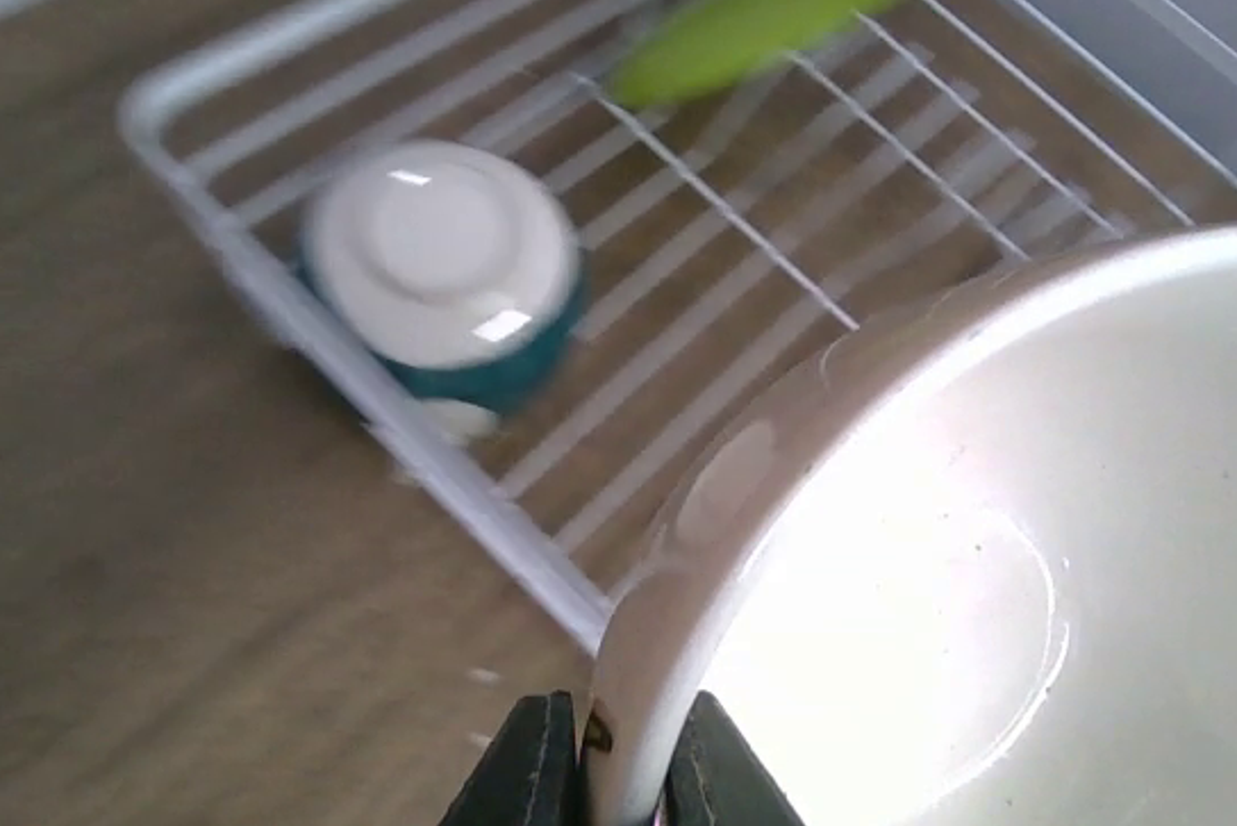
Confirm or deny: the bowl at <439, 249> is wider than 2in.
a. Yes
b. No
a
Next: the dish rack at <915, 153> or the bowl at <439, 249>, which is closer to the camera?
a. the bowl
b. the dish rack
a
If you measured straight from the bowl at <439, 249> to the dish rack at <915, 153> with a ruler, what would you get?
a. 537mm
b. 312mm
b
